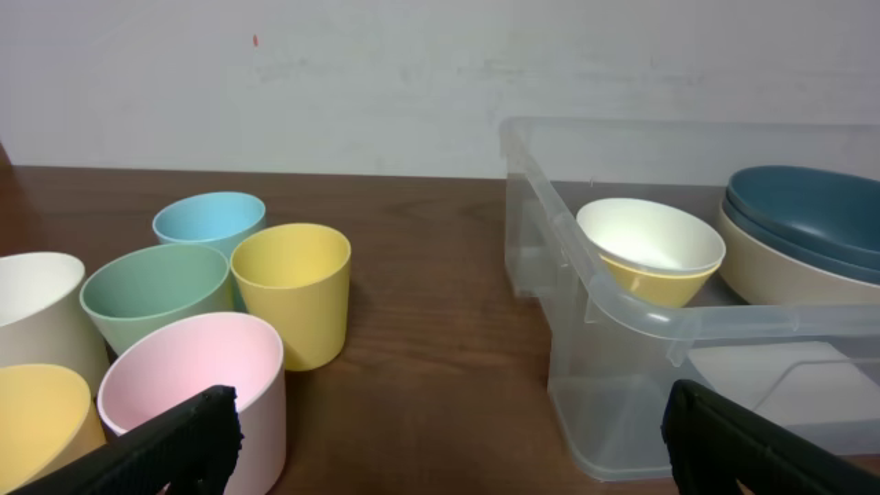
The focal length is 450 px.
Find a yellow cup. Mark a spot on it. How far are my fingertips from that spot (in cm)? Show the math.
Where the fingertips would meet: pixel (438, 406), depth ~ 9.5 cm
Yellow cup: pixel (292, 260), depth ~ 33.3 cm
Forward = object depth - fingertip depth = 33.3 - 9.5 = 23.8 cm
Right of the fingertips ~ -11.1 cm
Down from the fingertips ~ -2.5 cm
Total distance = sqrt(forward**2 + right**2 + down**2) = sqrt(23.8**2 + (-11.1)**2 + (-2.5)**2) = 26.4 cm
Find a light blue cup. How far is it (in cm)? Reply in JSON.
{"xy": [212, 219], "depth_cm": 35.8}
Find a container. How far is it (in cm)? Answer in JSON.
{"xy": [630, 344], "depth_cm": 18.6}
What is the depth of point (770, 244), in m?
0.34
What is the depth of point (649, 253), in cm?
41.1
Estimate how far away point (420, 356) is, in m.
0.33
